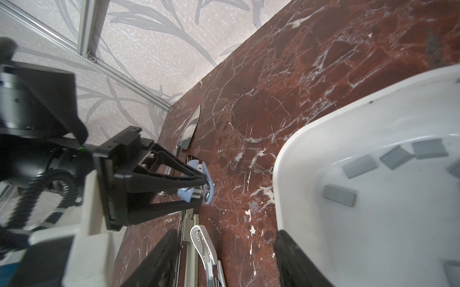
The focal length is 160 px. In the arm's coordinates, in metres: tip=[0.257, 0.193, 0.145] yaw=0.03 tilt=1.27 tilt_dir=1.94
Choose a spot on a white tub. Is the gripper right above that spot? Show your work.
White tub: pixel (387, 241)
Where the gripper would land: (316, 254)
Gap right in the image ~ 0.059 m
Gap up in the image ~ 0.004 m
Image right, in the arm's axes = (cos(yaw), sin(yaw)) = (cos(0.03), sin(0.03)) = (1.000, 0.030)
Image up, in the arm's axes = (-sin(yaw), cos(yaw)) = (-0.030, 1.000)
Move = gap right * image right + gap up * image up = 0.059 * (1.000, 0.030) + 0.004 * (-0.030, 1.000) = (0.059, 0.006) m
New position = tip + move = (0.257, 0.193) + (0.059, 0.006) = (0.316, 0.199) m
Distance to move = sqrt(0.059**2 + 0.006**2) = 0.059 m
Lined up (within 0.02 m)? 0.059 >= 0.02, so no
